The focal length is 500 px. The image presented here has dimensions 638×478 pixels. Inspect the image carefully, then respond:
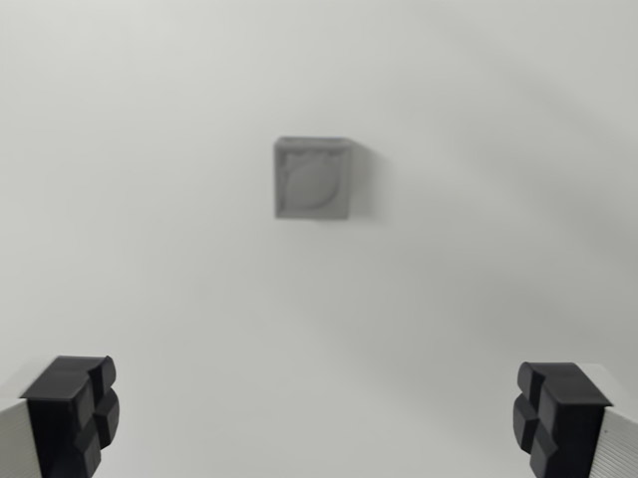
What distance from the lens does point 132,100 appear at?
38.3 cm

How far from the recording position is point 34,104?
15.09 inches

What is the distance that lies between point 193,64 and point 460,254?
257mm

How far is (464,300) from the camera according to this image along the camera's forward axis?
0.431m

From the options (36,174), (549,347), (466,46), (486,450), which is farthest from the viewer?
(486,450)

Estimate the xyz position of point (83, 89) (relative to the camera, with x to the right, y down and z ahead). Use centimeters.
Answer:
(-18.2, -11.4, 38.1)

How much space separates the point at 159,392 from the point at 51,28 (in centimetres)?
30.7

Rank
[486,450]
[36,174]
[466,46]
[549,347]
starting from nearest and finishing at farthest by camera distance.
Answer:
[466,46]
[36,174]
[549,347]
[486,450]

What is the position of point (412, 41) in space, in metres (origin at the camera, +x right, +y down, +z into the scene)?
(0.063, -0.147, 0.373)

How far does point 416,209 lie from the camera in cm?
40.9

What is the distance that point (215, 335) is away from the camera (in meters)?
0.439

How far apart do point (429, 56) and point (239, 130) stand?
153mm

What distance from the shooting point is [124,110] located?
0.385m

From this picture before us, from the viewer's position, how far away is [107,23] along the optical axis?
1.207 feet

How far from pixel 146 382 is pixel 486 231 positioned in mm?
323

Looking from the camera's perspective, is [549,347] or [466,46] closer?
[466,46]

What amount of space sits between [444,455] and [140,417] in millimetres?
282

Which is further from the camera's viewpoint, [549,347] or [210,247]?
[549,347]

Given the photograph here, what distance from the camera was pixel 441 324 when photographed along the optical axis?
1.435 ft

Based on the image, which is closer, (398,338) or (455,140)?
(455,140)

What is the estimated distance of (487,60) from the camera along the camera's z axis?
377 millimetres

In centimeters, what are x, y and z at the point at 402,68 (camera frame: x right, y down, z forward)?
(5.6, -12.9, 37.8)

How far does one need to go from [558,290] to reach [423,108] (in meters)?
0.193
